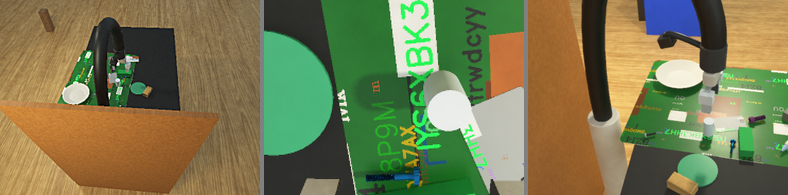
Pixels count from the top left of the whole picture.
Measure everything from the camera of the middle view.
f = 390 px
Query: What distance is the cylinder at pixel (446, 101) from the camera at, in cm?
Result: 24.3 cm.
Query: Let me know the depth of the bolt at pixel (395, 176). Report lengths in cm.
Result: 30.1 cm.
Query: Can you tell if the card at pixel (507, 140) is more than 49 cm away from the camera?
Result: No.
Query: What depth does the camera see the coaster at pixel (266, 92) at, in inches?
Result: 11.2 in.
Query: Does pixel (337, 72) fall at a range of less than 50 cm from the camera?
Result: Yes.
